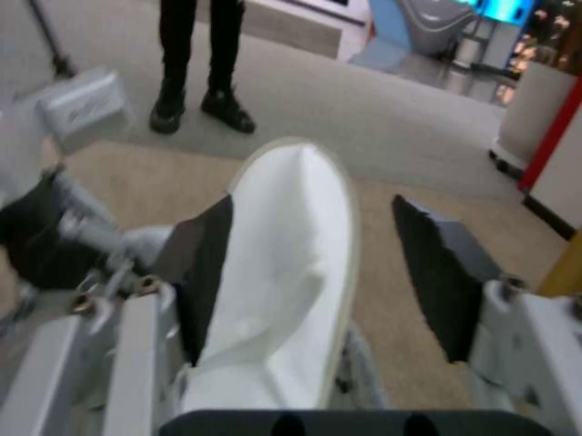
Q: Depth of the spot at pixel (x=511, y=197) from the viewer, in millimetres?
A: 1426mm.
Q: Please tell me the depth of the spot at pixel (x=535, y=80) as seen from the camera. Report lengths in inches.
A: 63.7in.
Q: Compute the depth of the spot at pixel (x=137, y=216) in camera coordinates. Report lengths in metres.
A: 0.753m.
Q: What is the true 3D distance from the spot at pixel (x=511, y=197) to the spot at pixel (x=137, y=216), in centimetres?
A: 164.0cm.
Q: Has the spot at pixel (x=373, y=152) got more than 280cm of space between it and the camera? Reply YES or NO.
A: NO.
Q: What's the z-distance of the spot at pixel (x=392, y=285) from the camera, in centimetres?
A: 78.0cm.
